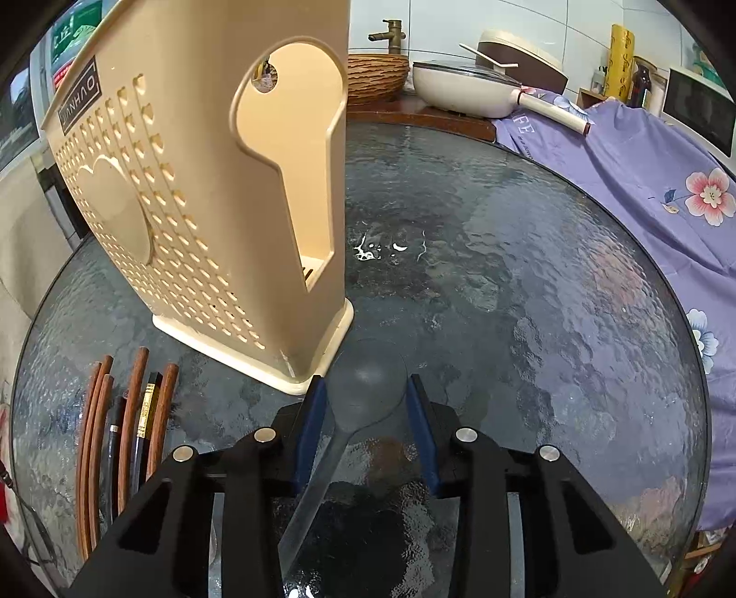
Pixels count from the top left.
> What distance is the surface at <143, 195> from the camera at? In cm, please. Leave out the unit.
5.3
> depth from camera for the grey metal spoon at <363, 391>
In cm, please. Leave out the unit.
13.3
> The surface at <524, 377> is how far from the camera? In cm, please. Leave out the unit.
13.5
